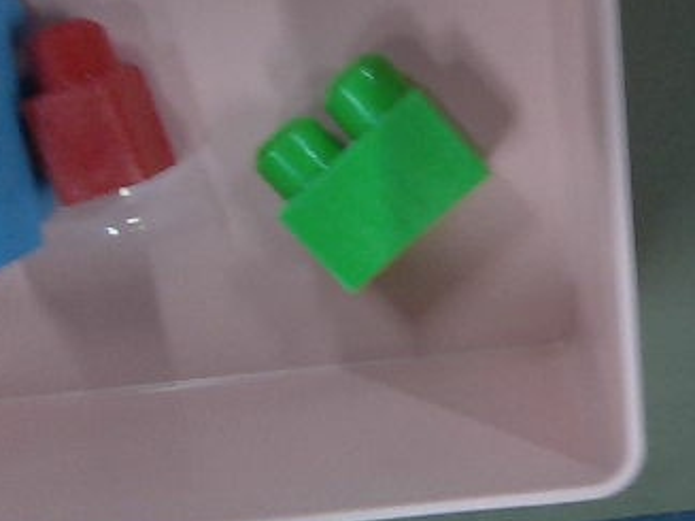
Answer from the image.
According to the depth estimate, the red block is 0.322m from the camera.
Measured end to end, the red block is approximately 0.056m.
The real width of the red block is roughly 0.040m.
